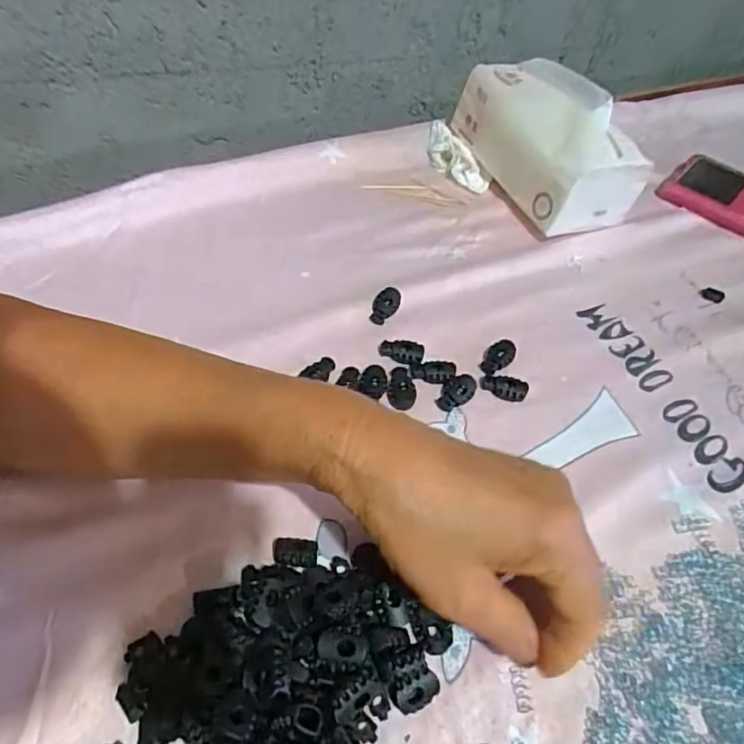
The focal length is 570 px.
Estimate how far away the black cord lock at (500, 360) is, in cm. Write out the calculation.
Edges: (480, 369), (515, 345)
Actual size ≈ 2.9 cm
Size in pixels = √((515 - 480)² + (369 - 345)²) = 42 px
Distance = focal length × actual size / size in pixels = 570 × 2.9 / 42 = 39.4 cm
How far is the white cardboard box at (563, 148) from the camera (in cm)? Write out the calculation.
Edges: (481, 64), (621, 221)
Actual size ≈ 18.1 cm
Size in pixels = √((621 - 481)² + (221 - 64)²) = 210 px
Distance = focal length × actual size / size in pixels = 570 × 18.1 / 210 = 49.1 cm
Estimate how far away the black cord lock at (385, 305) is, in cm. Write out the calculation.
Edges: (369, 320), (399, 291)
Actual size ≈ 3.0 cm
Size in pixels = √((399 - 369)² + (320 - 291)²) = 42 px
Distance = focal length × actual size / size in pixels = 570 × 3.0 / 42 = 40.7 cm
